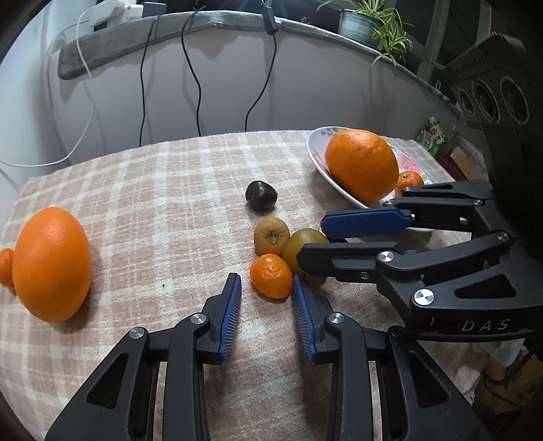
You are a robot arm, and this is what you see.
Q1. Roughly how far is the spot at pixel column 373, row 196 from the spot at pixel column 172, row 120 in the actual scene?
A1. Close to 405 millimetres.

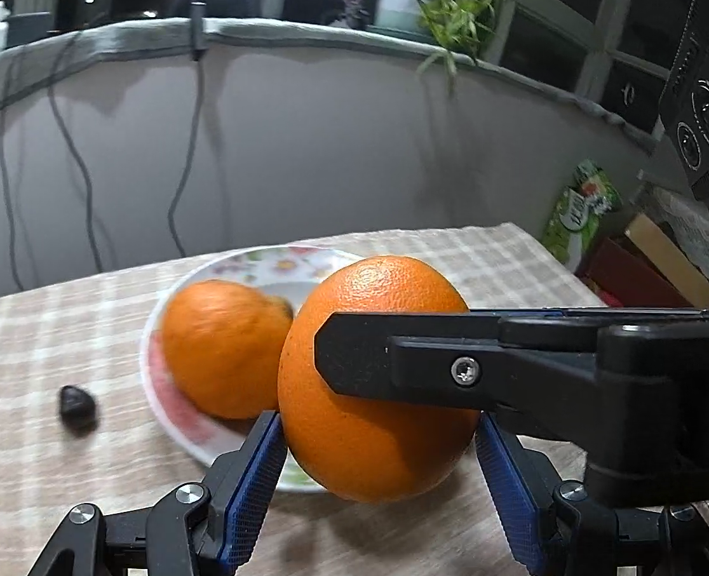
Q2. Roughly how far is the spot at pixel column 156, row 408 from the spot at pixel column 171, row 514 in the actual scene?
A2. Close to 106 millimetres.

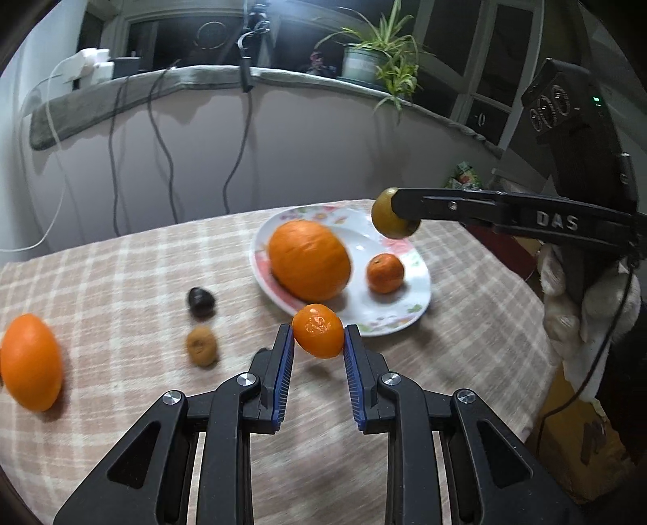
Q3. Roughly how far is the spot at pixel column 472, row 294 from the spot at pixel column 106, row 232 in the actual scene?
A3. Close to 645 millimetres.

